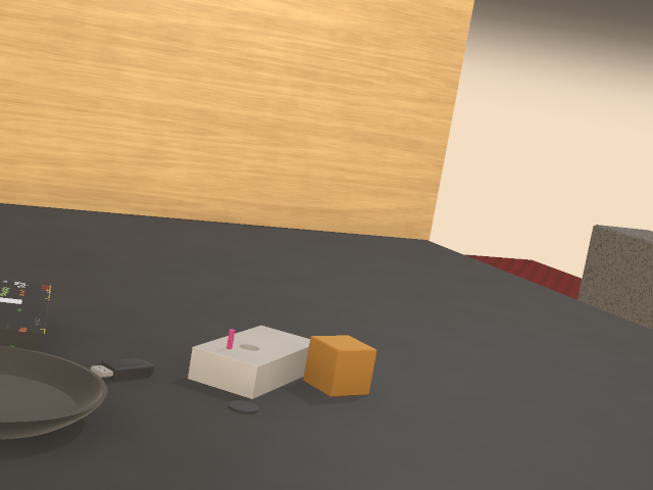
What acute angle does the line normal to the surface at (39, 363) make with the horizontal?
44°.
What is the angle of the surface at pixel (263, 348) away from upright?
89°.
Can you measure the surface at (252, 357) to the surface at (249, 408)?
51 millimeters.
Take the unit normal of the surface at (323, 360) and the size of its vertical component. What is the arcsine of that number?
0°.
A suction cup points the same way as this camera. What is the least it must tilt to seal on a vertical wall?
9°.
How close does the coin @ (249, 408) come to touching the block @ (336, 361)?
71 millimeters.
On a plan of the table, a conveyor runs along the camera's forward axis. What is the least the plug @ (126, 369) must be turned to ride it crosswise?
46°.
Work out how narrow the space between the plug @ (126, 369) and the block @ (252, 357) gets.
24 millimeters.
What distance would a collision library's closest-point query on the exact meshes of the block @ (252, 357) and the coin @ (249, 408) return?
13 millimeters.
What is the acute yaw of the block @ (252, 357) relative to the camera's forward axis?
23°.
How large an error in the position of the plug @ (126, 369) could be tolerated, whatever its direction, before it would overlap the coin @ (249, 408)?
65 millimeters.
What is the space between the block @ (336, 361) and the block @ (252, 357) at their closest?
5 millimeters.
